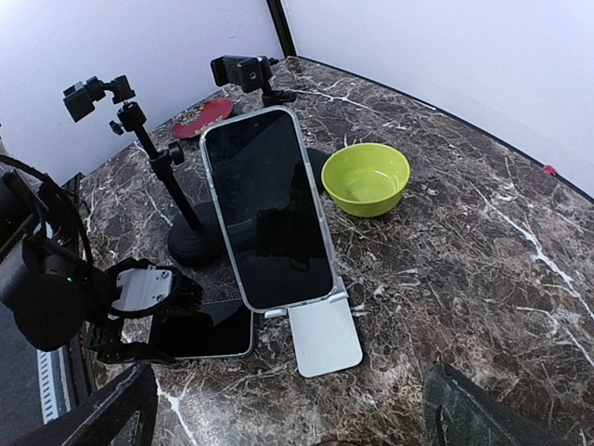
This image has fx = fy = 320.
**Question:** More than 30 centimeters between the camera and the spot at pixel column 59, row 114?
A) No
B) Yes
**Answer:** B

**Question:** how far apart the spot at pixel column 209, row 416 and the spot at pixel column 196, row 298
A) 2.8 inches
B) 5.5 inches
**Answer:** B

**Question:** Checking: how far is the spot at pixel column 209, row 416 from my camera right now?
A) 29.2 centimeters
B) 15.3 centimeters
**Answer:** A

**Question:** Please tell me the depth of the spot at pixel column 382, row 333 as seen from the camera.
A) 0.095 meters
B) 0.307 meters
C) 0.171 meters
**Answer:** B

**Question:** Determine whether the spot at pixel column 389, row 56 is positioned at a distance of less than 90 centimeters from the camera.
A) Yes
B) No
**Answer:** A

